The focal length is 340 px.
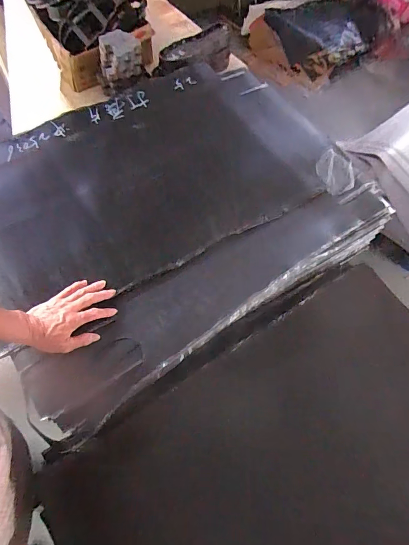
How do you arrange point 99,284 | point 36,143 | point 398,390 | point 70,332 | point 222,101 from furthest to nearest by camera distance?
point 222,101
point 36,143
point 398,390
point 99,284
point 70,332

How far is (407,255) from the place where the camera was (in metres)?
1.56

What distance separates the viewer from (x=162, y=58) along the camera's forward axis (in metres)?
1.04

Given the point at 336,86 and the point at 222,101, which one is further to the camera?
the point at 336,86

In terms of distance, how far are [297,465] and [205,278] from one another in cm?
47.7

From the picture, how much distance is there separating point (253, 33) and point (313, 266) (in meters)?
2.24

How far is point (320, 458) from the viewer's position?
74.9 centimetres

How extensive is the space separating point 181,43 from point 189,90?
0.18 m

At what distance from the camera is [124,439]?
808 mm

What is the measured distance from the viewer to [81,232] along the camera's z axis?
0.73 meters

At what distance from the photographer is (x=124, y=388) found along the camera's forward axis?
603 mm

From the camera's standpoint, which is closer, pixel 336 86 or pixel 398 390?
pixel 398 390

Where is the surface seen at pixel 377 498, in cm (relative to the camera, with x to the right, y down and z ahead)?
(34.5, 45.3, 67.1)

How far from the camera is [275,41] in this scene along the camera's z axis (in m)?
2.30

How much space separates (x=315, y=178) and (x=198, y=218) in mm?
318

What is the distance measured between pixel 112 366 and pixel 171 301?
0.17 meters

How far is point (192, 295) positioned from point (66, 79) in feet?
2.79

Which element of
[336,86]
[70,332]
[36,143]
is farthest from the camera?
[336,86]

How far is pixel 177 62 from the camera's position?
1.04m

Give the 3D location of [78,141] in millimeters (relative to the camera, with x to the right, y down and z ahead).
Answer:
(-321, -326, 881)

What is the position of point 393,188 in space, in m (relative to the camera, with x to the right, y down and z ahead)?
(0.743, -0.325, 1.444)

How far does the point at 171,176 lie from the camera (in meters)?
0.80
